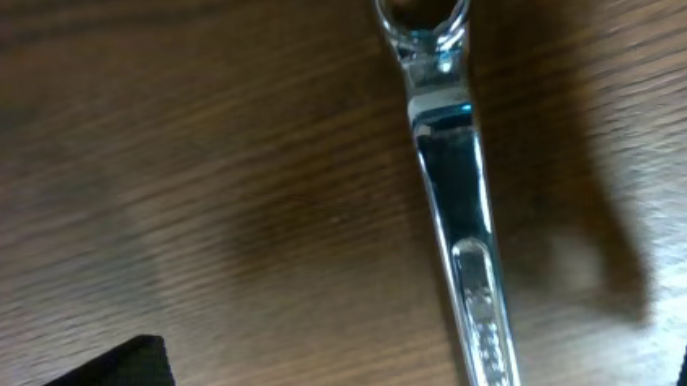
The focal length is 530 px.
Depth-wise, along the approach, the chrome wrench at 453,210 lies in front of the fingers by 0.6 inches.
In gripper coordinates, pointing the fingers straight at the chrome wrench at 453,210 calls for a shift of 0.2 inches right and 0.9 inches up.
